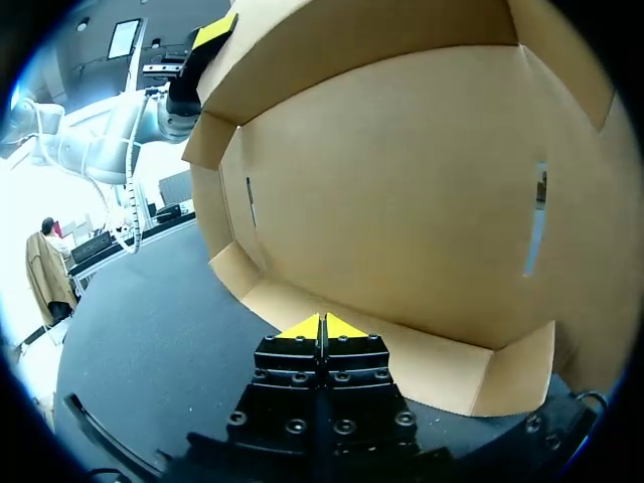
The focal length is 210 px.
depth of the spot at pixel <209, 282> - 20.3 centimetres
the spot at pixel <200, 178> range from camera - 19.3 centimetres
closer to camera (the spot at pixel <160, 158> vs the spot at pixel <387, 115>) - the spot at pixel <387, 115>
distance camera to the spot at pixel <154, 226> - 93.1 centimetres
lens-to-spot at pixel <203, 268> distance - 23.9 centimetres
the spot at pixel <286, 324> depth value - 13.7 centimetres
